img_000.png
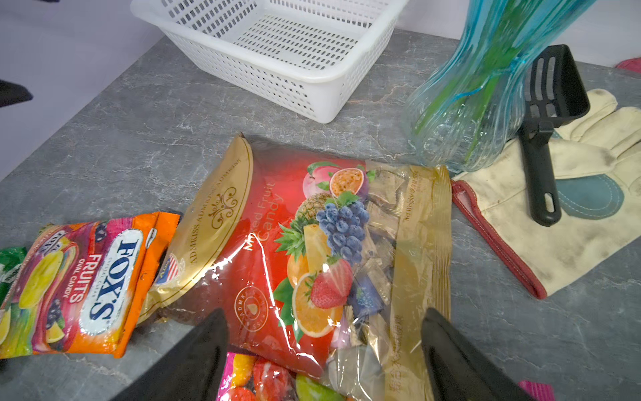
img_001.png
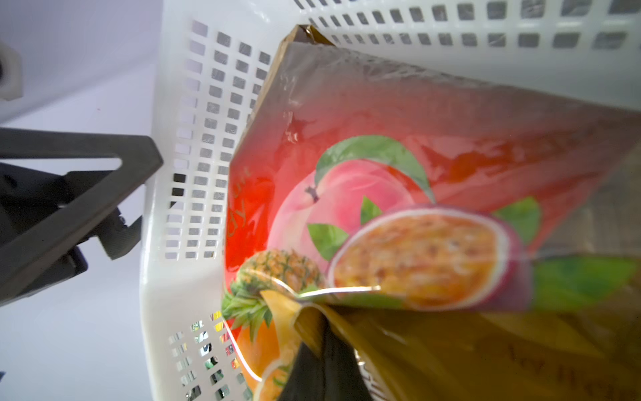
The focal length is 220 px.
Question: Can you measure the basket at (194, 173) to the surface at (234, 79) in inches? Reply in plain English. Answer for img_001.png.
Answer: The estimated distance from the surface at (234, 79) to the basket at (194, 173) is 3.0 inches.

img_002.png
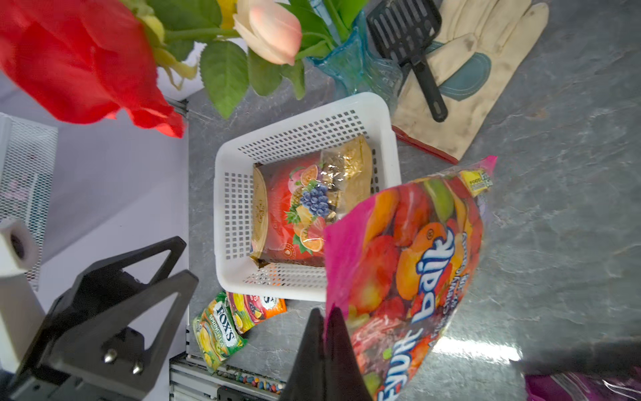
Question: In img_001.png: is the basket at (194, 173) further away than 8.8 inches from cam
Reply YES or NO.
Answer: NO

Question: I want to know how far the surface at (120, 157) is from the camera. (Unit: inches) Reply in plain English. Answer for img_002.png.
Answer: The estimated depth of the surface at (120, 157) from the camera is 23.9 inches.

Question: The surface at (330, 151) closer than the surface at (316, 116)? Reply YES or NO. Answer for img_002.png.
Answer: NO

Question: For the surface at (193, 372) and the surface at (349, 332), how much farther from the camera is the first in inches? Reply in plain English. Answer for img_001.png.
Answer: Measured from the camera, the surface at (193, 372) sits behind the surface at (349, 332) by 2.9 inches.

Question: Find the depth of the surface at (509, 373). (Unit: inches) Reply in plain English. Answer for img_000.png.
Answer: The camera is separated from the surface at (509, 373) by 7.3 inches.

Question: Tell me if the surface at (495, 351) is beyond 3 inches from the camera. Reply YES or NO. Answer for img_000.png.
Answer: YES

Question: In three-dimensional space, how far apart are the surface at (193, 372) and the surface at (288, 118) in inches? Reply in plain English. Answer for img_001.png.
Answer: The real-world distance between the surface at (193, 372) and the surface at (288, 118) is approximately 6.6 inches.

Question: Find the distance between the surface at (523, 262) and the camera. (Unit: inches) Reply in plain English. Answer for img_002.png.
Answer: The distance from the camera to the surface at (523, 262) is 11.7 inches.

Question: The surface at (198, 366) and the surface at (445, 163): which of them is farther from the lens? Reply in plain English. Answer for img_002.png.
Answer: Looking at the surface at (198, 366) and the surface at (445, 163), the one further back is the surface at (198, 366).

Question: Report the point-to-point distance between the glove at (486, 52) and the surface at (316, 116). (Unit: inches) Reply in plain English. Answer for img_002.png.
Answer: A straight line from the glove at (486, 52) to the surface at (316, 116) would be 10.3 inches long.

